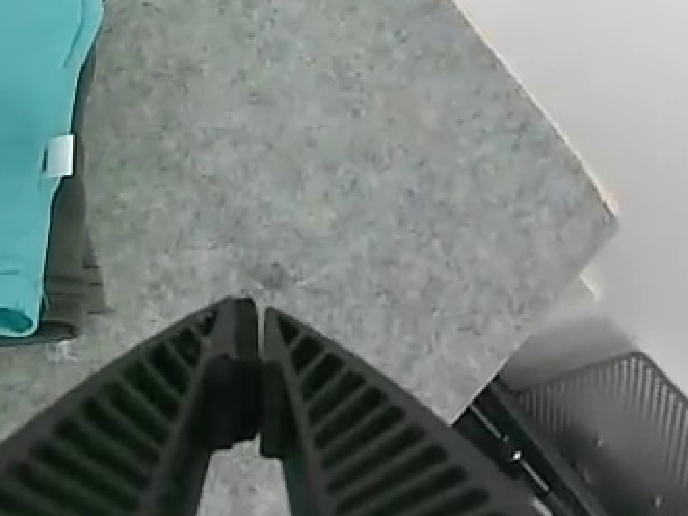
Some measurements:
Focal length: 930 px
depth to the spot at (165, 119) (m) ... 0.405
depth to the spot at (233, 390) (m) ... 0.126
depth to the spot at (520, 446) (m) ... 1.174
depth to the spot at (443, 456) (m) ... 0.102
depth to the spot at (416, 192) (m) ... 0.463
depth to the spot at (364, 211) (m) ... 0.444
